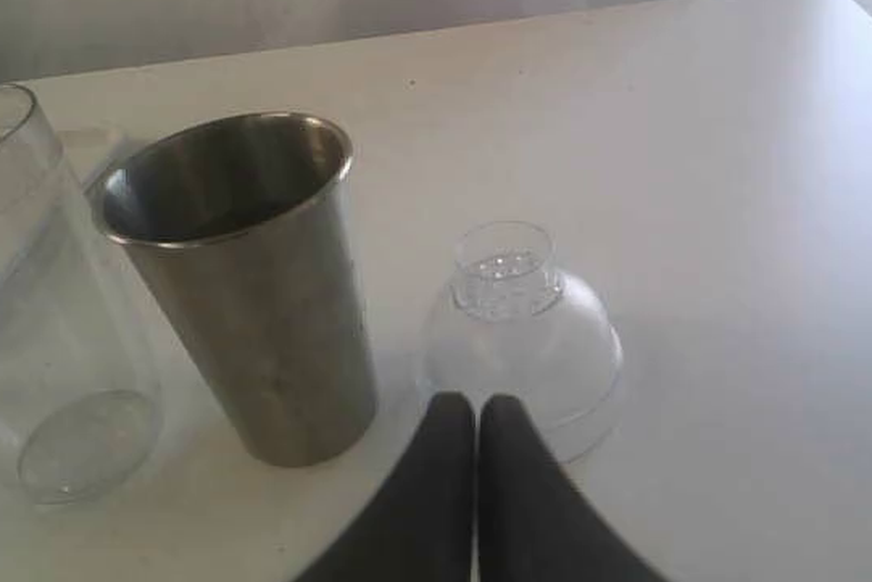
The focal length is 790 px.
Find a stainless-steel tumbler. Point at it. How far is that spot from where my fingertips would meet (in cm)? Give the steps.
Where the fingertips would meet: at (476, 485), depth: about 12.0 cm
Stainless-steel tumbler: at (258, 282), depth: about 26.3 cm
Forward = object depth - fingertip depth = 26.3 - 12.0 = 14.3 cm
Right of the fingertips: about -7.0 cm
Down from the fingertips: about -2.7 cm
Total distance = sqrt(forward^2 + right^2 + down^2) = sqrt(14.3^2 + (-7.0)^2 + (-2.7)^2) = 16.1 cm
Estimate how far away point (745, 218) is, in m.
0.438
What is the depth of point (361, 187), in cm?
51.9
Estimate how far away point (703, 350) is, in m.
0.359
